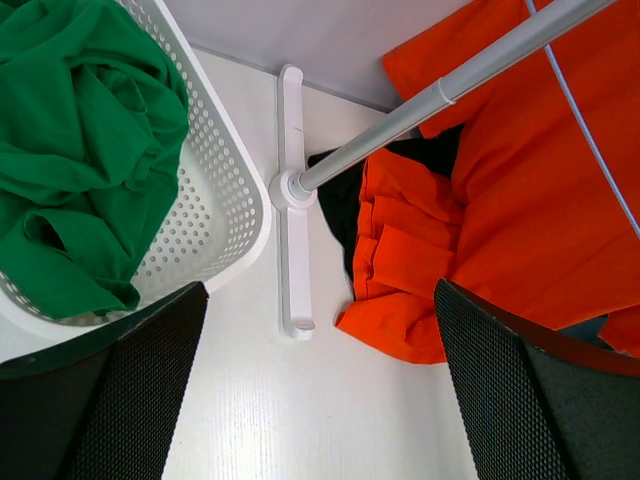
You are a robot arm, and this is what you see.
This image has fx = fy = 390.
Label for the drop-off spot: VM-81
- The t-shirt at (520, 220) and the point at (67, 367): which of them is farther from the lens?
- the t-shirt at (520, 220)
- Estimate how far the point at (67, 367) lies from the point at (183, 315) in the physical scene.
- 2.1 inches
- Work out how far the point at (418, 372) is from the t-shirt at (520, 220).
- 9.7 inches
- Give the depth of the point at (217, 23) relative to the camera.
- 19.3 inches
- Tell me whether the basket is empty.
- No, it isn't empty.
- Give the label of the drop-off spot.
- VM-81
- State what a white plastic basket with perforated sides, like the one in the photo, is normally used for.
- It is normally used for holding or carrying laundry.
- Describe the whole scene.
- A white perforated basket with green fabric in it sits on the left of a pale surface. A grey pole rises from a light-coloured foot in the middle, with bright orange-red fabric and some black fabric on the right. Two dark gripper fingers reach in from the bottom of the view.
